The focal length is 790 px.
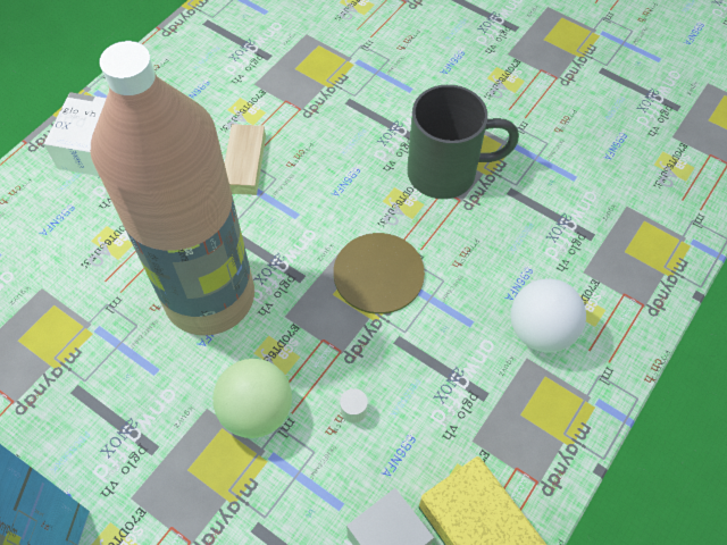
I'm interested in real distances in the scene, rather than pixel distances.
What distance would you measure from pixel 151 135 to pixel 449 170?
0.34 m

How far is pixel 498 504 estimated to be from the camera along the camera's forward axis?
626mm

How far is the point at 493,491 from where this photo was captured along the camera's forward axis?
0.63 metres

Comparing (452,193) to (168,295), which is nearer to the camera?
(168,295)

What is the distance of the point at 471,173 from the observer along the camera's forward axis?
0.80 m

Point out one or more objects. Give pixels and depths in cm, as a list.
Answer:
- mug (451, 122): 81.2 cm
- cap (353, 405): 68.1 cm
- block (244, 158): 81.6 cm
- bottle (172, 193): 54.2 cm

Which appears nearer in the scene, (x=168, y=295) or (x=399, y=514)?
(x=399, y=514)

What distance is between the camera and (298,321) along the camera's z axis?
2.444 ft

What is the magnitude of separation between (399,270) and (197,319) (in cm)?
19.8

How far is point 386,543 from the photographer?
60.1 cm

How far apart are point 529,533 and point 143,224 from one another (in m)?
0.38

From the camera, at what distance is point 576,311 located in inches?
26.97

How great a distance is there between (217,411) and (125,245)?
22.4 cm

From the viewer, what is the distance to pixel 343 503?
663 millimetres

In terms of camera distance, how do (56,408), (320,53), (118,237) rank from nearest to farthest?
(56,408) → (118,237) → (320,53)

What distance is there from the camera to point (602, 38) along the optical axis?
3.044ft

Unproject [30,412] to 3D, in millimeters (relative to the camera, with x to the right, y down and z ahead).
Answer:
(-294, 124, 700)

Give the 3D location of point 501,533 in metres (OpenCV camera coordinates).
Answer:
(0.108, 0.204, 0.615)
